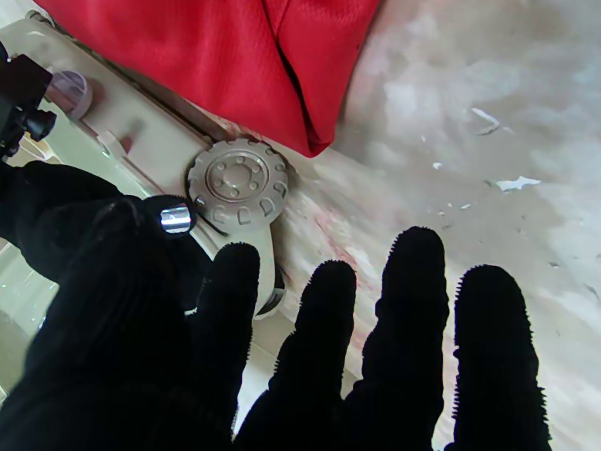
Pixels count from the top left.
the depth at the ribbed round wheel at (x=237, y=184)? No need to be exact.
24 centimeters

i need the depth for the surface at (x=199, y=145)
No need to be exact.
26 centimeters

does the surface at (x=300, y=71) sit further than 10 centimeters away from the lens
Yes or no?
Yes

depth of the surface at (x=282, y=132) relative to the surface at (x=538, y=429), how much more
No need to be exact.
8 centimeters

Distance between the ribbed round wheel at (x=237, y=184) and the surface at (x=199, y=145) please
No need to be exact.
4 centimeters

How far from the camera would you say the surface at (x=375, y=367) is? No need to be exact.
11 centimeters

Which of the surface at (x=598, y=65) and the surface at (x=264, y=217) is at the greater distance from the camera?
The surface at (x=264, y=217)

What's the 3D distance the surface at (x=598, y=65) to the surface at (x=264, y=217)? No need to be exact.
16 centimeters

